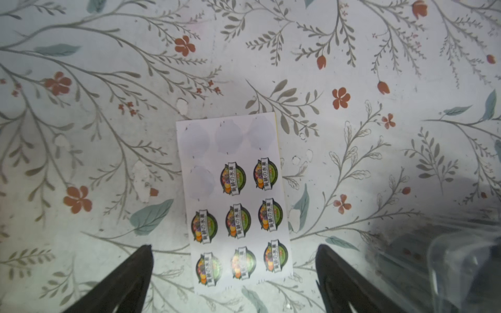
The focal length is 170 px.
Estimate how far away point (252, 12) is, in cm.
13.3
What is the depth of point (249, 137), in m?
0.131
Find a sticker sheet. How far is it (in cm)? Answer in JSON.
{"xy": [228, 148], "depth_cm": 13.0}
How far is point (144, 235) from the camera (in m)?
0.124
